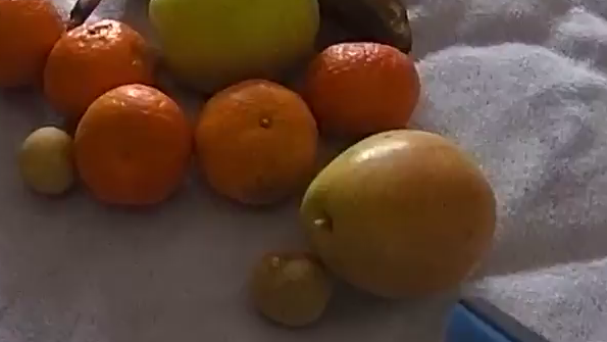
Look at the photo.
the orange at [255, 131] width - 45 millimeters.
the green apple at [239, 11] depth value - 308 millimeters.
